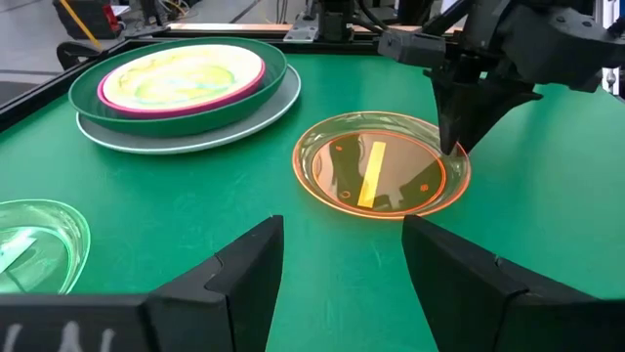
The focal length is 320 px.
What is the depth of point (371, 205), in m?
0.255
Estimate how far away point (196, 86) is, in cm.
36.5
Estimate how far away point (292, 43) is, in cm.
52.3
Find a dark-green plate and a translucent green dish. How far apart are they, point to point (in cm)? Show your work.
Dark-green plate: at (186, 125), depth ≈ 30.8 cm
Translucent green dish: at (44, 228), depth ≈ 24.2 cm
Gap across the image ≈ 12.3 cm
Depth gap = 30.8 - 24.2 = 6.6 cm
Total distance = sqrt(gap across the image^2 + depth gap^2) = sqrt(12.3^2 + 6.6^2) = 14.0 cm
